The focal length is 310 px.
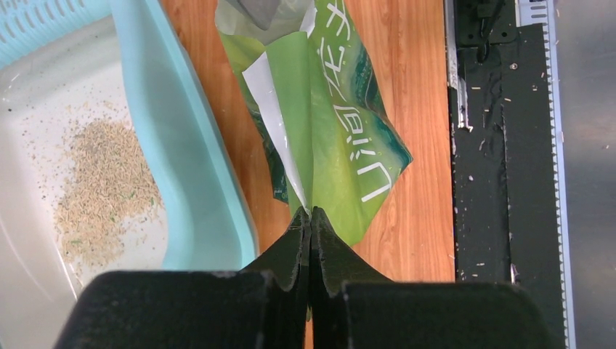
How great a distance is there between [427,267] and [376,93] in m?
0.225

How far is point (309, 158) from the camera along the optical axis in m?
0.132

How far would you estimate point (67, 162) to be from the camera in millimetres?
451

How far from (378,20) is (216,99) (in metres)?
0.245

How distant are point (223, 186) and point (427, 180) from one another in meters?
0.249

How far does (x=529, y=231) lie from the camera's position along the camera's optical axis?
0.376 m

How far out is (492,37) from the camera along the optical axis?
1.287 ft

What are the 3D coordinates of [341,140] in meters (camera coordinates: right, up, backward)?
(0.017, 0.023, -0.198)

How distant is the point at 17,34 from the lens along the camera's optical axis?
0.365 m

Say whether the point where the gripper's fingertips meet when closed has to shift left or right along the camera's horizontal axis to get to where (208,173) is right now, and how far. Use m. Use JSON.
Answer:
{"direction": "left", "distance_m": 0.103}

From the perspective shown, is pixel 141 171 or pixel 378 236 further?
pixel 141 171

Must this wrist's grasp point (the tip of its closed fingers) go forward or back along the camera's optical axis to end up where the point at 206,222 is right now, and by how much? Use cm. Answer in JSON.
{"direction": "forward", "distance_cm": 13.0}

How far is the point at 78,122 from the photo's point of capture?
451 mm

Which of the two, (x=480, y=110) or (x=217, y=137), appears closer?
(x=217, y=137)

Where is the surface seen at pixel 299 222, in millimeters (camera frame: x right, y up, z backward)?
(-5, -17, -122)

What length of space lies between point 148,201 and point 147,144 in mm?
197

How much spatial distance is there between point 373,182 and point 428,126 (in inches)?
8.59

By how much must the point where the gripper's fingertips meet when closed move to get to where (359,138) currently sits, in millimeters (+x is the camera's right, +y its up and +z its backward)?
(35, 46, -82)

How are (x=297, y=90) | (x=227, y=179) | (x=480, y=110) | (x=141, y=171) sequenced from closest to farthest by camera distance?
1. (x=297, y=90)
2. (x=227, y=179)
3. (x=480, y=110)
4. (x=141, y=171)

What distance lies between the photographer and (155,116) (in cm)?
27.8

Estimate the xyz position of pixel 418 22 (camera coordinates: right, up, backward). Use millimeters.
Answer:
(139, 205, -411)

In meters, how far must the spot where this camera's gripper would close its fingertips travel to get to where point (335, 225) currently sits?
0.047

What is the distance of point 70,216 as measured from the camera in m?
0.444

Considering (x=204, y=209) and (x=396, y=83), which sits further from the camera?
(x=396, y=83)

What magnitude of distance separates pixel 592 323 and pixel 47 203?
0.728 metres

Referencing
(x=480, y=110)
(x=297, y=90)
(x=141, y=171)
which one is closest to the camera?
(x=297, y=90)

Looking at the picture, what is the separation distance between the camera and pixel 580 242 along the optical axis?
369mm
